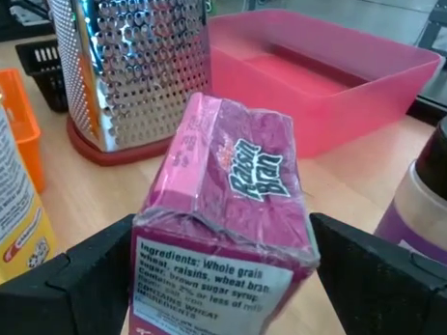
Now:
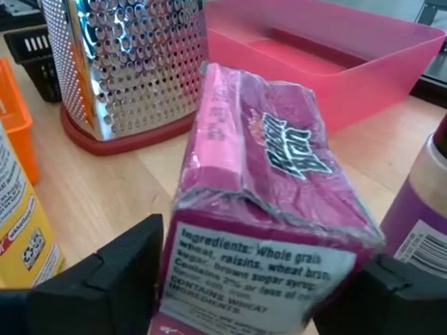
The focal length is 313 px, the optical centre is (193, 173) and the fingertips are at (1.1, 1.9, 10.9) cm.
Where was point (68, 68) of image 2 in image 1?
[76, 82]
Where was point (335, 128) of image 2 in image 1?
[331, 147]
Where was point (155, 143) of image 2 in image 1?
[157, 156]
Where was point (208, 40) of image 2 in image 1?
[210, 57]
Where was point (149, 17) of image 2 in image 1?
[154, 37]
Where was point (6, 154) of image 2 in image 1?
[17, 168]
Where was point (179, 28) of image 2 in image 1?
[183, 47]
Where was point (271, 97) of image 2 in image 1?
[250, 123]
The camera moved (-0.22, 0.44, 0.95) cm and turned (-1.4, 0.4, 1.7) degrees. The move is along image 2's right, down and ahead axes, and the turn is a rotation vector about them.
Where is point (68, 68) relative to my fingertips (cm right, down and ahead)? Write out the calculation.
In image 1: (76, 82)
Lens distortion: small
With the camera's turn undone = (76, 82) rotated by (1.4, -0.4, -1.7) degrees = (70, 77)
Disparity in y = 77 - 68 = 9 px, too small to triangulate
Estimated depth ≈ 24.8 cm
Right of the camera = (x - centre x) * depth / focal length = (68 - 193) * 24.8 / 313 = -9.9 cm
Down from the camera = (y - centre y) * depth / focal length = (68 - 173) * 24.8 / 313 = -8.3 cm
Offset = (right, down, depth) - fingertips = (-9.9, -8.3, 24.8) - (1.1, 1.9, 10.9) = (-11.0, -10.2, 13.9) cm
Between the fingers? no
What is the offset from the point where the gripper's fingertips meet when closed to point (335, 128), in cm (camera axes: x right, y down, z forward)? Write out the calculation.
In image 1: (331, 147)
Lens distortion: small
With the camera's turn undone = (331, 147) rotated by (1.4, -0.4, -1.7) degrees = (328, 135)
Disparity in x = 328 - 335 = -7 px, too small to triangulate
Estimated depth ≈ 28.7 cm
Right of the camera = (x - centre x) * depth / focal length = (335 - 193) * 28.7 / 313 = 13.0 cm
Down from the camera = (y - centre y) * depth / focal length = (128 - 173) * 28.7 / 313 = -4.1 cm
Offset = (right, down, depth) - fingertips = (13.0, -4.1, 28.7) - (1.1, 1.9, 10.9) = (11.9, -6.0, 17.8) cm
Between the fingers? no
